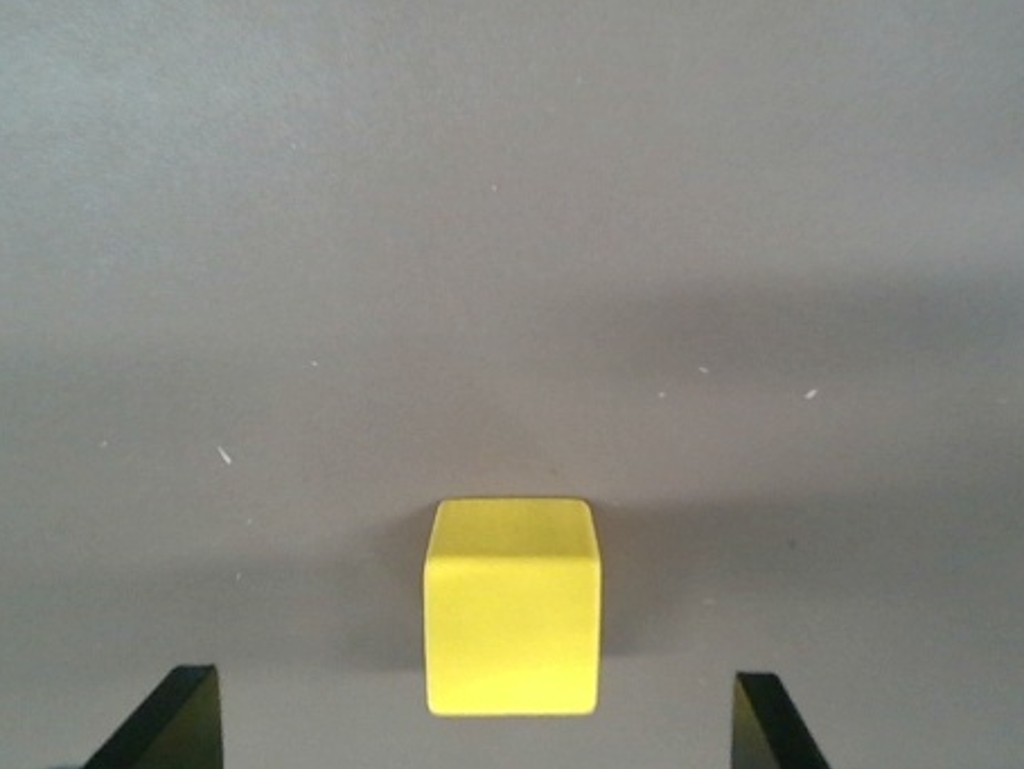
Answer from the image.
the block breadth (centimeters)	5.0
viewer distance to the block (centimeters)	24.9
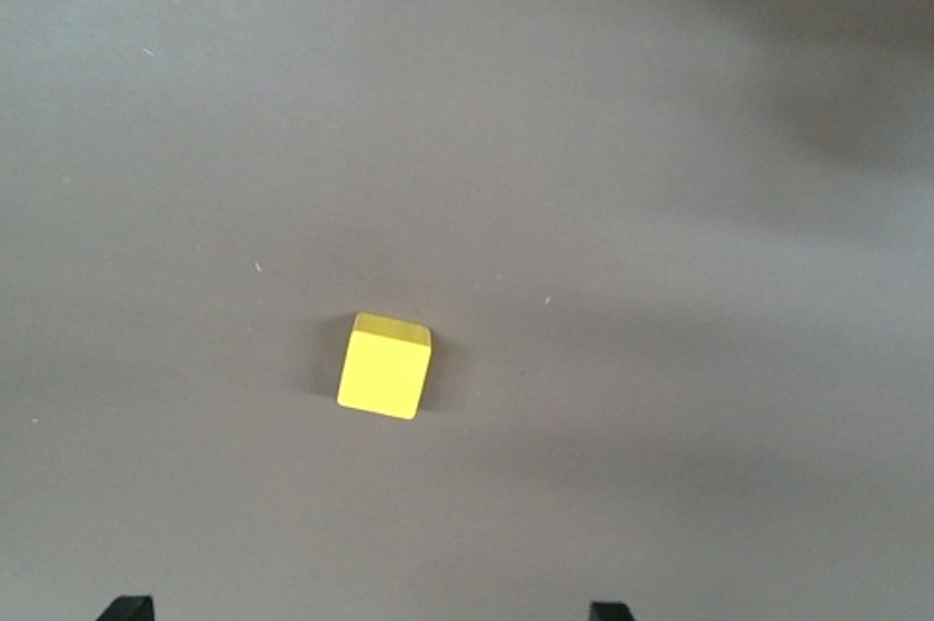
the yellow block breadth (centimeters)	5.3
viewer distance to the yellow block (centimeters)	45.7
